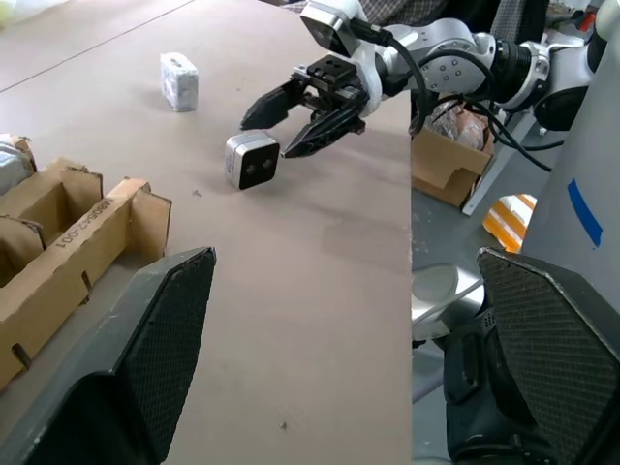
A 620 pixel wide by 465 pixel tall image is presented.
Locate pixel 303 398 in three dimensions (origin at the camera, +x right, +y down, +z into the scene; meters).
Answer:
(-0.004, 0.085, 0.197)

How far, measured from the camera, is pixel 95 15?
49.0 centimetres

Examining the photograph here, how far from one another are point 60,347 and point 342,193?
0.761 feet

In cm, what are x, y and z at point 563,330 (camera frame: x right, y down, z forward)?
(4.6, 1.8, 6.9)

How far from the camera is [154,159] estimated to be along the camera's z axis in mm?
315

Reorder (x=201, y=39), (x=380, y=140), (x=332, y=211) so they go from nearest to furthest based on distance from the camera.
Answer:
(x=332, y=211)
(x=380, y=140)
(x=201, y=39)

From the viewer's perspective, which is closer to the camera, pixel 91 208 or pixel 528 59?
pixel 91 208

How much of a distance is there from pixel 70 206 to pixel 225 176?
119mm

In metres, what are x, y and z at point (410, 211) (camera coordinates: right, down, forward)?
(0.088, -0.020, 0.339)

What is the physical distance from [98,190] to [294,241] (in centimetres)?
13.1

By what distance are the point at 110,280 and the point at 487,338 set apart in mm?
259

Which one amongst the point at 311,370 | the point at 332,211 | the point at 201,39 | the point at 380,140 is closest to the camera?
the point at 311,370

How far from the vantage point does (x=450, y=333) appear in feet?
1.147

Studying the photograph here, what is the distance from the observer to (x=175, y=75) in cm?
35.1

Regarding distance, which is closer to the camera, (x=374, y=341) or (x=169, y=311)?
(x=169, y=311)

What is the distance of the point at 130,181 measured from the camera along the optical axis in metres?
0.237

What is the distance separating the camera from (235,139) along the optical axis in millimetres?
294

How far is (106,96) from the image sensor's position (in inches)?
14.50

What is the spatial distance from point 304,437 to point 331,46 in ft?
0.959

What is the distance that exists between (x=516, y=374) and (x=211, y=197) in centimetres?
25.2

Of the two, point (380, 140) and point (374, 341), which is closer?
point (374, 341)

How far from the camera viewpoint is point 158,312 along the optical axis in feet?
0.222

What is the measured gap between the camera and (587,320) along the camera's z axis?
2.53 inches
